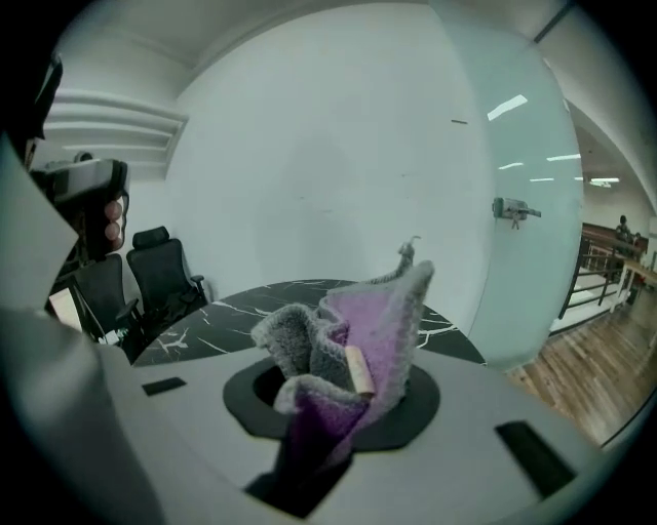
### Distance of the point at x=314, y=239 from the lens (cm)? A rough figure will do. Return JSON.
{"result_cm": 79}

### From this vantage point, how far off is the point at x=359, y=266 (cm)? A rough figure will do. Return JSON.
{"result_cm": 76}

### From where the camera stands, is the point at x=433, y=217 or the point at x=260, y=166 closer? Return JSON.
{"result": "point at x=433, y=217"}

### Can you see whether the point at x=210, y=212 or the point at x=460, y=208 is farther from the camera? Return JSON.
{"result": "point at x=210, y=212"}

